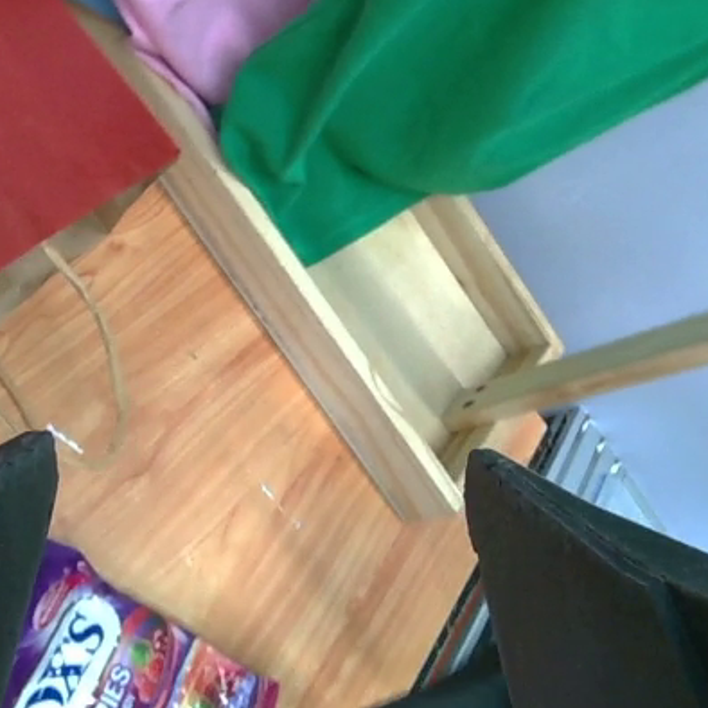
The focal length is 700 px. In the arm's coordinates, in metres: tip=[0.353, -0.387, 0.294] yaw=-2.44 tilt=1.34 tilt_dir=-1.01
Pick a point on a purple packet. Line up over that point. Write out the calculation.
Purple packet: at (124, 701)
Spot straight below the gripper: (51, 549)
Error right in the picture ≈ 0.077 m
Error up in the picture ≈ -0.055 m
Picture right, in the arm's axes = (cos(yaw), sin(yaw)) = (cos(-2.44), sin(-2.44)) = (-0.764, -0.645)
Picture up, in the arm's axes = (-sin(yaw), cos(yaw)) = (0.645, -0.764)
Move = error right · picture right + error up · picture up = 0.077 · (-0.764, -0.645) + (-0.055) · (0.645, -0.764) = (-0.094, -0.008) m
Target = tip + move = (0.353, -0.387) + (-0.094, -0.008) = (0.259, -0.395) m
Distance to move = √((-0.094)² + (-0.008)²) = 0.094 m
Lined up to begin with (within 0.02 m)? 0.094 ≥ 0.02, so no
